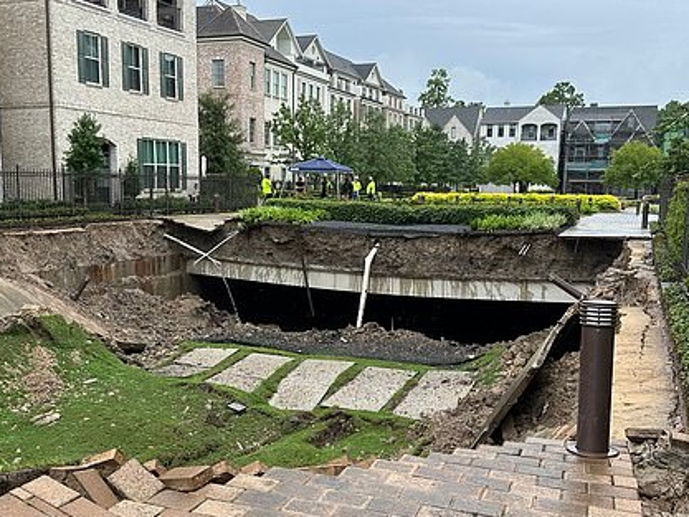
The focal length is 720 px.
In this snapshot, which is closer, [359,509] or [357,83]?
[359,509]

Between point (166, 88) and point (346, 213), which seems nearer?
point (346, 213)

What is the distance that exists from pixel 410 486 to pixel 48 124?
23345mm

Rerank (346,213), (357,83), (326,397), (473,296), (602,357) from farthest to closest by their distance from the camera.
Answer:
1. (357,83)
2. (346,213)
3. (473,296)
4. (326,397)
5. (602,357)

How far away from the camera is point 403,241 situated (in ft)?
66.4

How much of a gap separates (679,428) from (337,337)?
11471 millimetres

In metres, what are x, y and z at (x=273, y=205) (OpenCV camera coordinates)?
(-2.45, -1.81, 24.68)

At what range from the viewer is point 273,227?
21.8 m

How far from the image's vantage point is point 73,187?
21747 mm

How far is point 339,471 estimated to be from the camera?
5.22 m

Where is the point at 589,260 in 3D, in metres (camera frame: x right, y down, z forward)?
(6.54, 0.05, 19.52)

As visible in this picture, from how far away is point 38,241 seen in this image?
16.5 m

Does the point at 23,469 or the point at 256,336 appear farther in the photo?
the point at 256,336

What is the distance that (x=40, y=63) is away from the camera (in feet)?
79.7

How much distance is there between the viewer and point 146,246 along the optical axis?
20.4 m

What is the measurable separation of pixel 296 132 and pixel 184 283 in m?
21.3

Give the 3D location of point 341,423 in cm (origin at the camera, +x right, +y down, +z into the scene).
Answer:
(-5, 225, 972)

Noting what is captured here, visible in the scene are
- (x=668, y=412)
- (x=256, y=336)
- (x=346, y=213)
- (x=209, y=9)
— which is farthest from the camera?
(x=209, y=9)

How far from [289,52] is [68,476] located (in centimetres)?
5216

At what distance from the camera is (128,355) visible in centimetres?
1292

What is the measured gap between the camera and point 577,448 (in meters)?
5.00

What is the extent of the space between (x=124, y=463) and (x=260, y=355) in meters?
9.22

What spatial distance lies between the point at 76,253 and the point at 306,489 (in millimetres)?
14838
